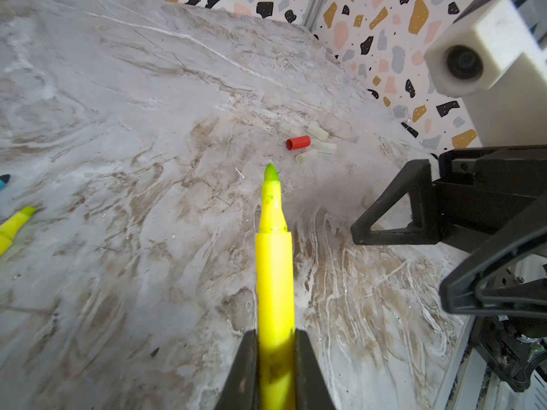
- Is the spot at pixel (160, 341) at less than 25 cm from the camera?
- yep
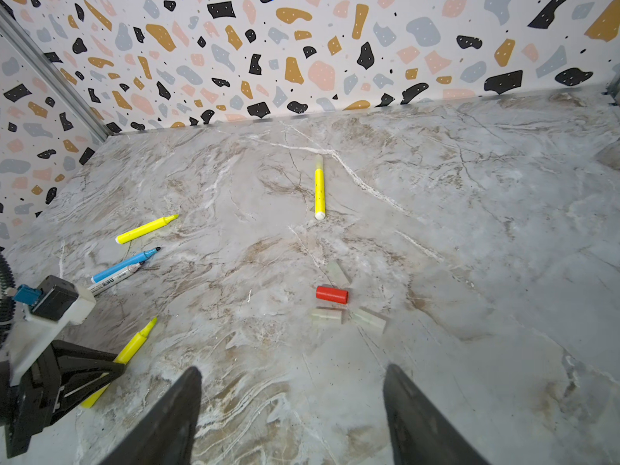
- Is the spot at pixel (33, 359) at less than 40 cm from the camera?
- yep
